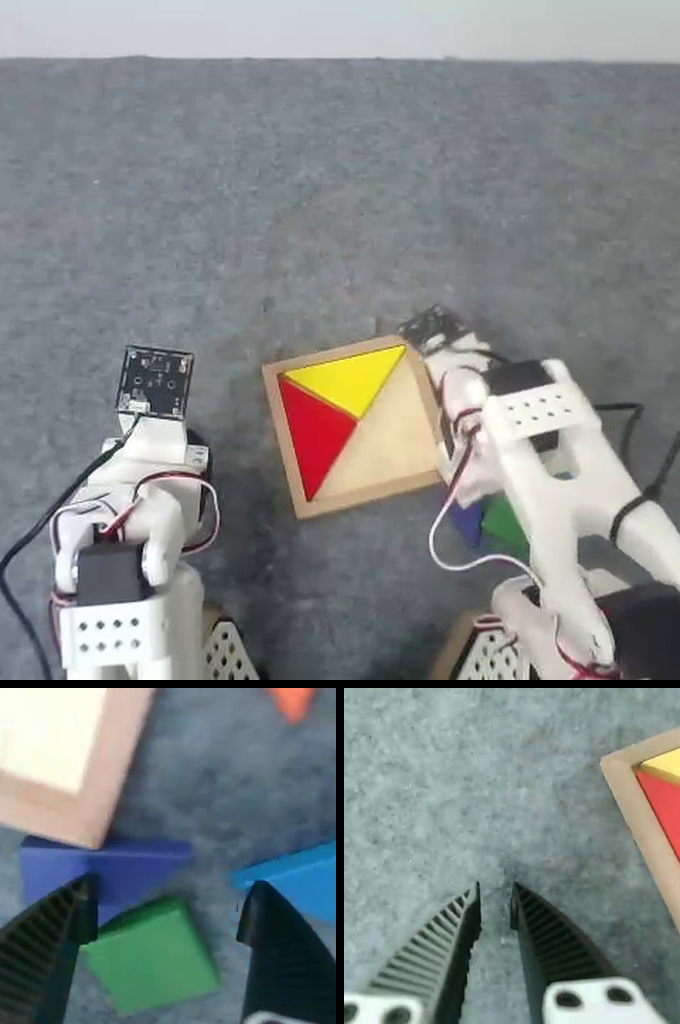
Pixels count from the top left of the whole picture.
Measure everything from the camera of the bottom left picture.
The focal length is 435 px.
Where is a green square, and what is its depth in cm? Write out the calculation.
Position in the image: (150, 954)
Opposite edges: (102, 983), (199, 936)
Span in pixels = sqrt((199 - 102)^2 + (983 - 936)^2) = 108 px
True span ≈ 3.6 cm
Depth = focal length * true span / span in pixels = 435 * 3.6 / 108 = 14.5 cm
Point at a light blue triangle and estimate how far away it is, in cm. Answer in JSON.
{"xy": [328, 873], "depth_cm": 12.1}
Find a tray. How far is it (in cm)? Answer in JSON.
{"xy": [132, 715], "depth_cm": 9.9}
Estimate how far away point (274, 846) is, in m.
0.126
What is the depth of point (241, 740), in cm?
11.1
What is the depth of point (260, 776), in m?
0.116
